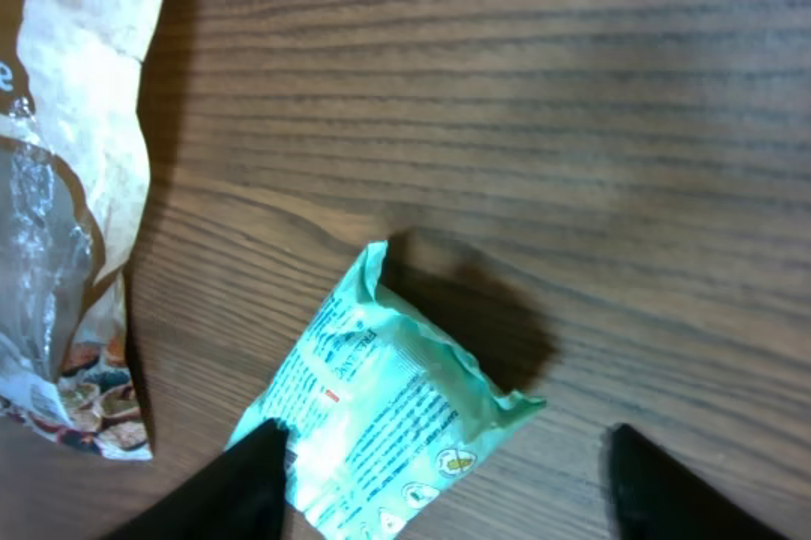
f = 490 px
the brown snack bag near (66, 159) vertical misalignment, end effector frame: 3.4 centimetres up
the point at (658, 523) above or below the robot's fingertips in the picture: below
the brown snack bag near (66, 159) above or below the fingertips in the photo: above
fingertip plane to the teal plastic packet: 4.4 centimetres
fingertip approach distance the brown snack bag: 10.3 centimetres
